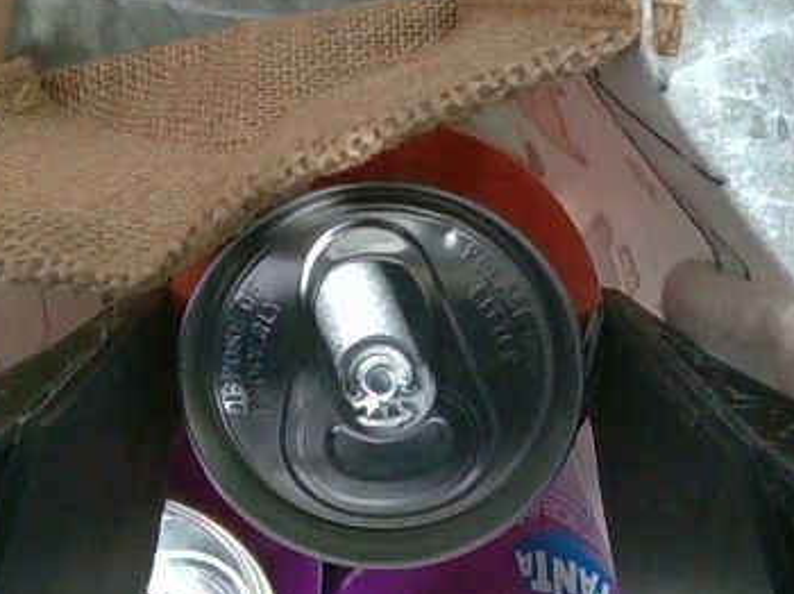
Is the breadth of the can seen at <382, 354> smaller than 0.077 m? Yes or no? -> Yes.
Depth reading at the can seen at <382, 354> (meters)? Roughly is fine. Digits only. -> 0.12
